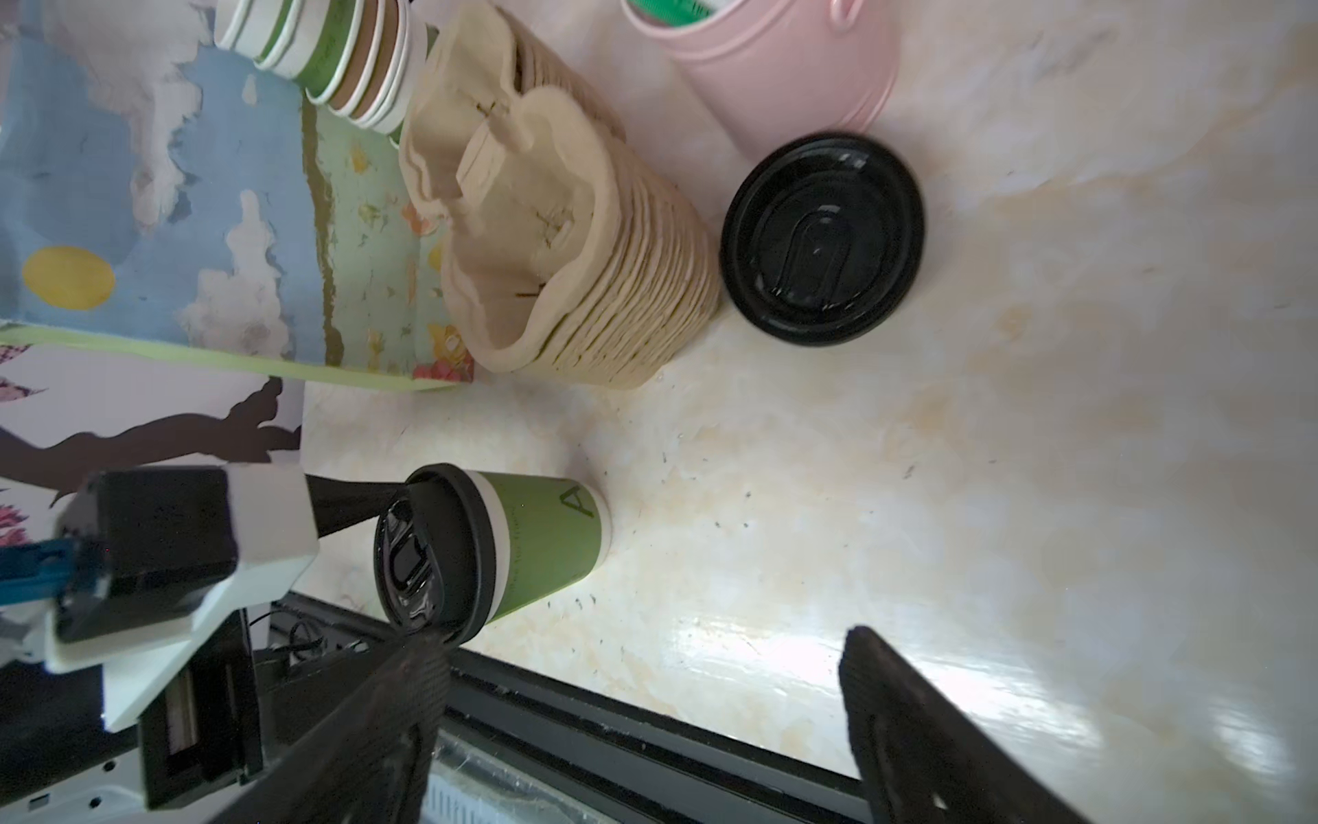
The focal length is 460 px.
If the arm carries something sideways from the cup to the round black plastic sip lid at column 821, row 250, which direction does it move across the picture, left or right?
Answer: right
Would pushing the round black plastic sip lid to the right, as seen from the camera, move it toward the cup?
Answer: no
